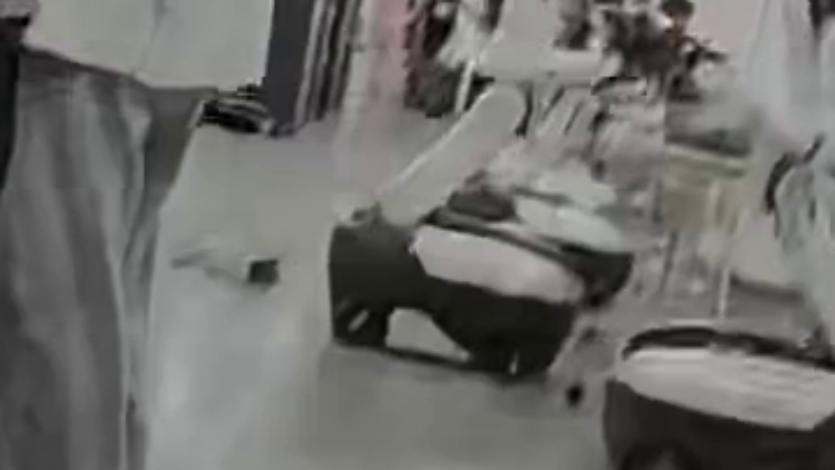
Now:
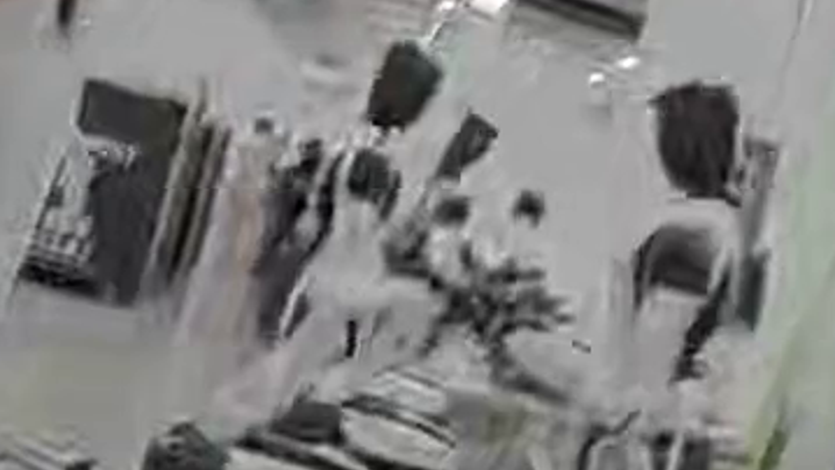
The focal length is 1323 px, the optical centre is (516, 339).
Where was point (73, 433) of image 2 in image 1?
[252, 237]
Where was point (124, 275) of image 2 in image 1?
[279, 110]
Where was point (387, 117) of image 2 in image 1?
out of view
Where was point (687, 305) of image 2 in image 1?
out of view
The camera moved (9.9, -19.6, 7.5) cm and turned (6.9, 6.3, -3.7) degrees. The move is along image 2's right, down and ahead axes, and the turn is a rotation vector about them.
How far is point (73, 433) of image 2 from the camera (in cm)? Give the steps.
In image 1: (252, 237)
Lens distortion: too large to triangulate
Estimated depth ≈ 441.5 cm
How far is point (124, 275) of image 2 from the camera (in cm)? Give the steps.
In image 1: (279, 110)
Lens distortion: too large to triangulate
Estimated depth ≈ 626.8 cm
